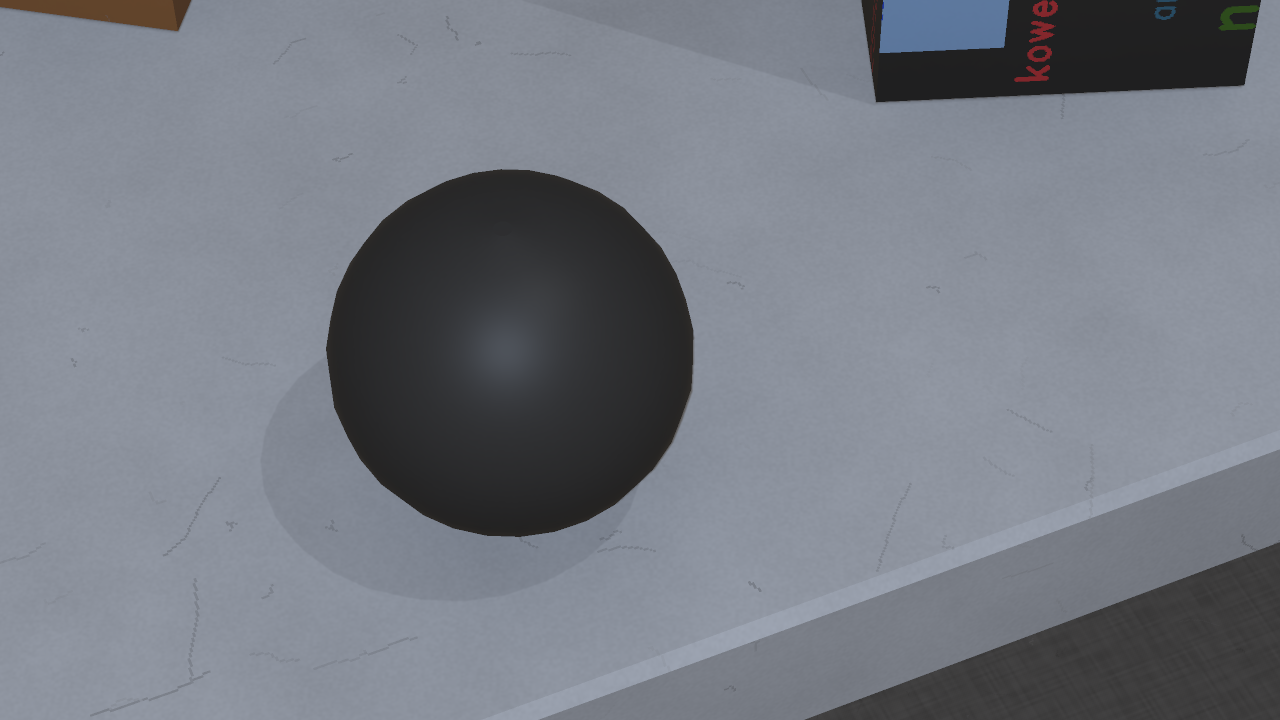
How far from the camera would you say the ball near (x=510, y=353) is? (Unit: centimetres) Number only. 41.8
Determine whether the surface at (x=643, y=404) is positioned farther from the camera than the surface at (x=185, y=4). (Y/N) N
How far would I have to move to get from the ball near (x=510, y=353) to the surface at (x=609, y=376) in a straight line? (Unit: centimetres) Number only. 1.4
